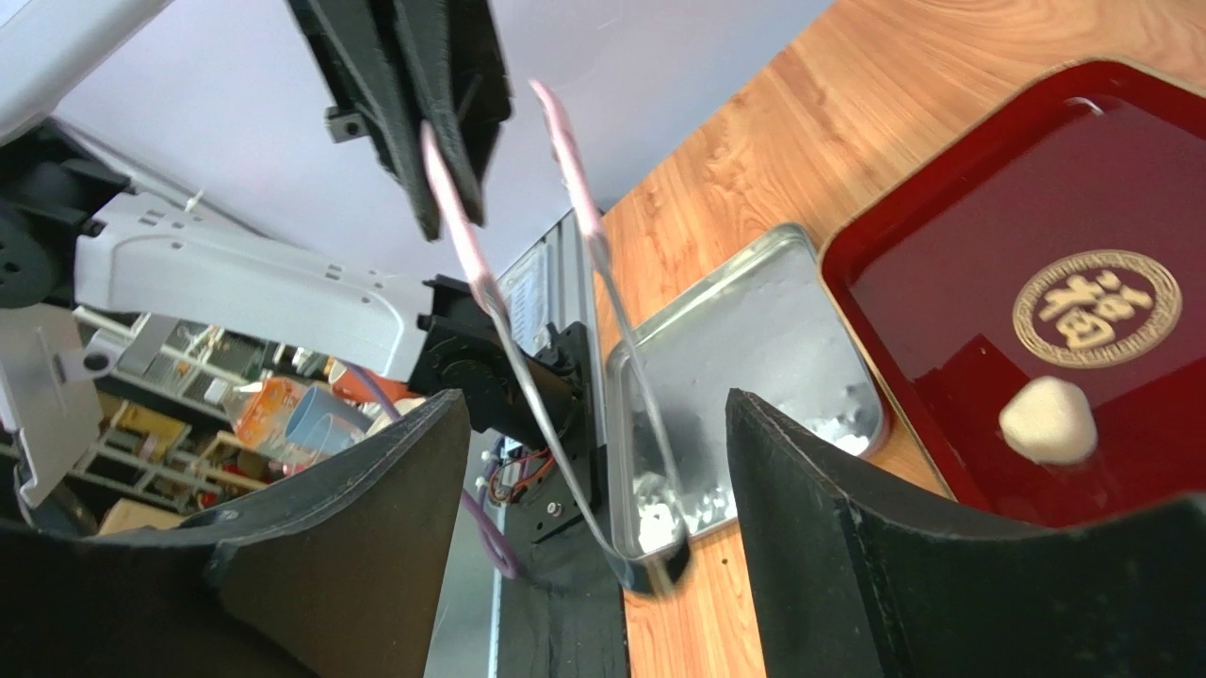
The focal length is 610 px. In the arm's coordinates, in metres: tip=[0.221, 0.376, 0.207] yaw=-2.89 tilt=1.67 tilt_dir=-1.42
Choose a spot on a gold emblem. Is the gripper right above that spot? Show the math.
Gold emblem: pixel (1099, 302)
Going straight down, the gripper lands at: (926, 625)
Offset right in the image ~ 0.117 m
Offset up in the image ~ 0.097 m
Image right, in the arm's axes = (cos(yaw), sin(yaw)) = (cos(-2.89), sin(-2.89)) = (-0.969, -0.249)
Image up, in the arm's axes = (-sin(yaw), cos(yaw)) = (0.249, -0.969)
Move = offset right * image right + offset up * image up = 0.117 * (-0.969, -0.249) + 0.097 * (0.249, -0.969) = (-0.089, -0.123) m
Goal = tip + move = (0.221, 0.376) + (-0.089, -0.123) = (0.132, 0.253) m
Length of the move = sqrt((-0.089)**2 + (-0.123)**2) = 0.152 m
Lined up (within 0.02 m)? 0.152 >= 0.02, so no
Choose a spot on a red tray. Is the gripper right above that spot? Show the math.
Red tray: pixel (1061, 196)
Going straight down, the gripper lands at: (926, 625)
Offset right in the image ~ 0.136 m
Offset up in the image ~ 0.158 m
Image right, in the arm's axes = (cos(yaw), sin(yaw)) = (cos(-2.89), sin(-2.89)) = (-0.969, -0.249)
Image up, in the arm's axes = (-sin(yaw), cos(yaw)) = (0.249, -0.969)
Move = offset right * image right + offset up * image up = 0.136 * (-0.969, -0.249) + 0.158 * (0.249, -0.969) = (-0.092, -0.187) m
Goal = tip + move = (0.221, 0.376) + (-0.092, -0.187) = (0.129, 0.189) m
Length of the move = sqrt((-0.092)**2 + (-0.187)**2) = 0.208 m
Lined up (within 0.02 m)? 0.208 >= 0.02, so no
